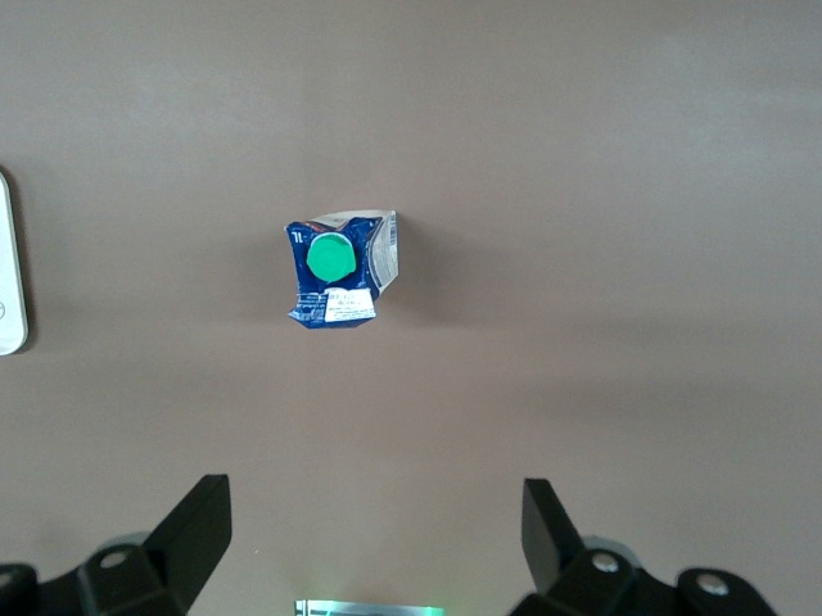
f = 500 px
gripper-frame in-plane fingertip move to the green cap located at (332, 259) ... Left: 4.4 cm, up: 7.3 cm
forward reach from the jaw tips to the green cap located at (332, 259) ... 18.9 cm
